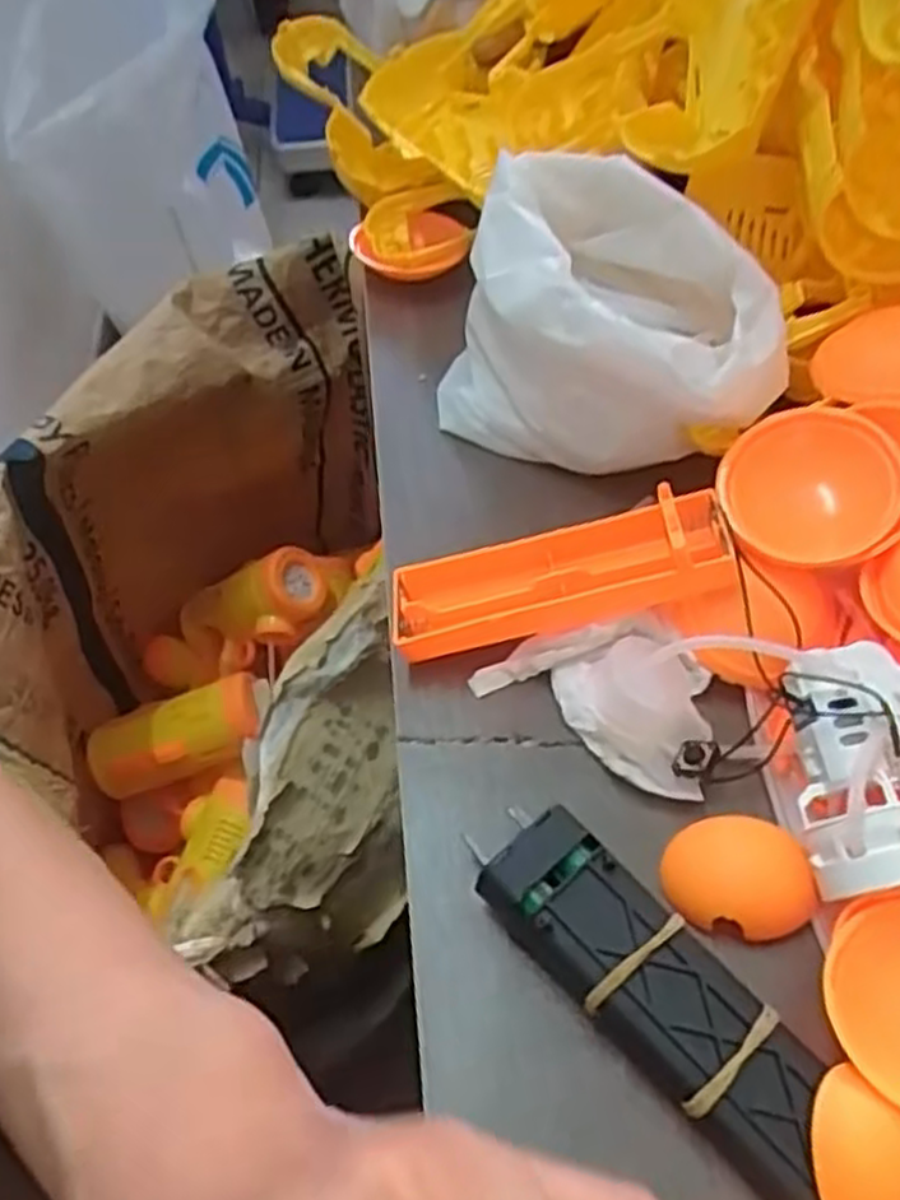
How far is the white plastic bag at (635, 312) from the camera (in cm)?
36.7
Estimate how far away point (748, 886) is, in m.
0.269
